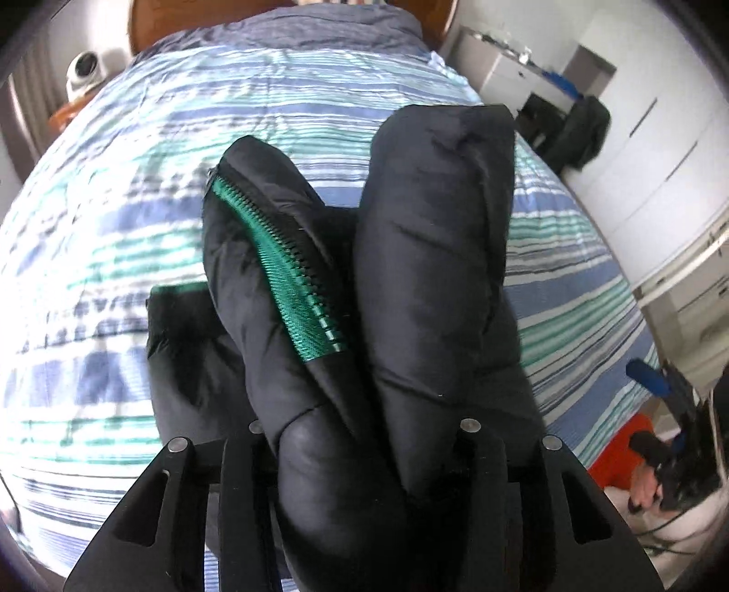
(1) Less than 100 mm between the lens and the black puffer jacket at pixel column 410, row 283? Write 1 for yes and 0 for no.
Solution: 1
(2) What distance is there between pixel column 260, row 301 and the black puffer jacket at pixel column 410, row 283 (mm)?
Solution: Best guess: 46 mm.
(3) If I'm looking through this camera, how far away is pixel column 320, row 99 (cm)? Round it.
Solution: 48 cm.
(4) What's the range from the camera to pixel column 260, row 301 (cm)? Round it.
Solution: About 8 cm.
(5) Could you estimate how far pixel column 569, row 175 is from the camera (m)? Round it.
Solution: About 1.53 m from the camera.
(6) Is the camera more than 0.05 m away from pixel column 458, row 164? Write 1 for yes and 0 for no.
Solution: 1
